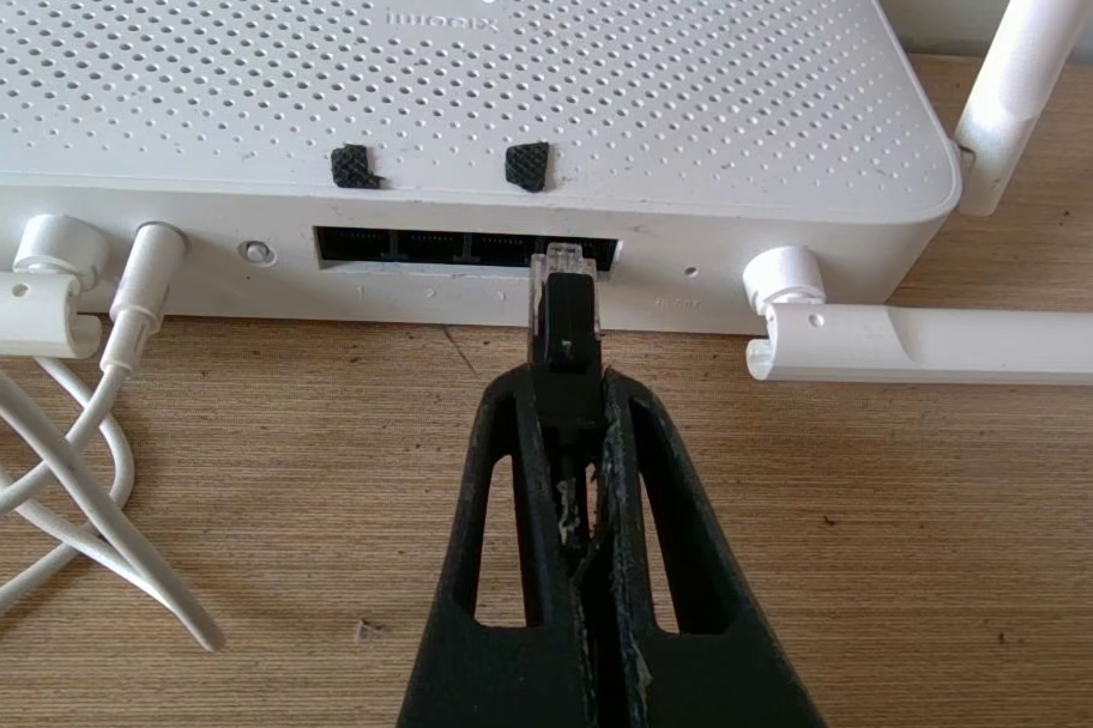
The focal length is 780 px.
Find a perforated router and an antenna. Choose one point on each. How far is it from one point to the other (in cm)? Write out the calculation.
Perforated router: pixel (108, 104), depth ≈ 14.1 cm
Antenna: pixel (1040, 24), depth ≈ 14.4 cm
Gap across the image ≈ 17.4 cm
Depth gap = 14.4 − 14.1 = 0.3 cm
Straight-line distance = √(gap across the image² + depth gap²) = √(17.4² + 0.3²) = 17.4 cm
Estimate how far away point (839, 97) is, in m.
0.157
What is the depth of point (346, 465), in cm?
14.5
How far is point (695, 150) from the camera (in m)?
0.146
